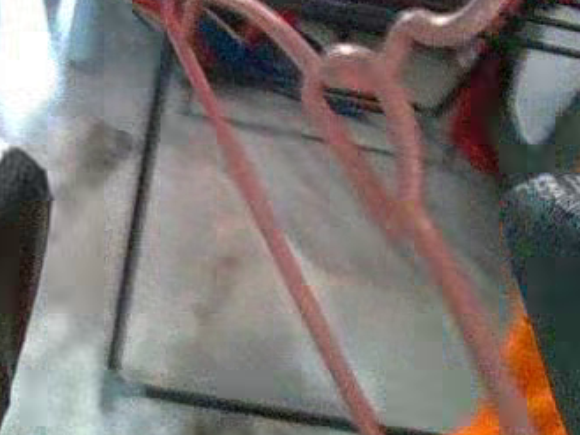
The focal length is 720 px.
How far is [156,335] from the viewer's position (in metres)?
1.020

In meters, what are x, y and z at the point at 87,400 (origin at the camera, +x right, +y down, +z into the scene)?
(-0.264, 0.238, 0.923)

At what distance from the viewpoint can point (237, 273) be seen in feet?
3.730

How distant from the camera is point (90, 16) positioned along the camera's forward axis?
1.373m

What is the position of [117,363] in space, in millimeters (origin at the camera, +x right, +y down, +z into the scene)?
(-217, 184, 892)

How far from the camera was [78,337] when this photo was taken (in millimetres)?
984

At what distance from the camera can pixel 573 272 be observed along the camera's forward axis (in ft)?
0.290

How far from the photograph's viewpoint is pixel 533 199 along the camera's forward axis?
0.099m

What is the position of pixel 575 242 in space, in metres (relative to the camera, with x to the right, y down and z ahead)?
(0.033, 0.003, 0.088)

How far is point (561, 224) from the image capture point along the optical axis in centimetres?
9.1

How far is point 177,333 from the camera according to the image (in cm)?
103.2

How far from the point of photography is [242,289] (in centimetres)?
111.7
